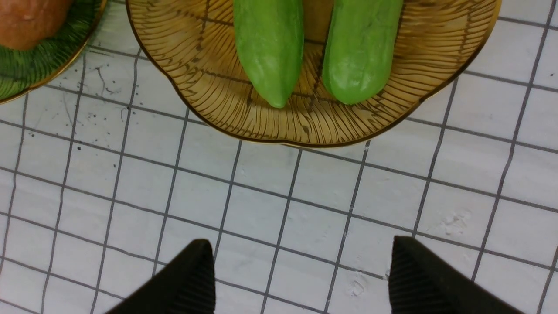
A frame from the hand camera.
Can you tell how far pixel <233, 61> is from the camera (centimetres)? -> 30.6cm
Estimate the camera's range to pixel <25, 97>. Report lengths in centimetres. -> 34.1cm
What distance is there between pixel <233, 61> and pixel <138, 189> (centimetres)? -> 13.2cm
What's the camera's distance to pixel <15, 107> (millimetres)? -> 344mm
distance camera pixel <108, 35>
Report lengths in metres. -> 0.323m
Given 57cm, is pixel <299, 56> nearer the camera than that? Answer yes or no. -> yes
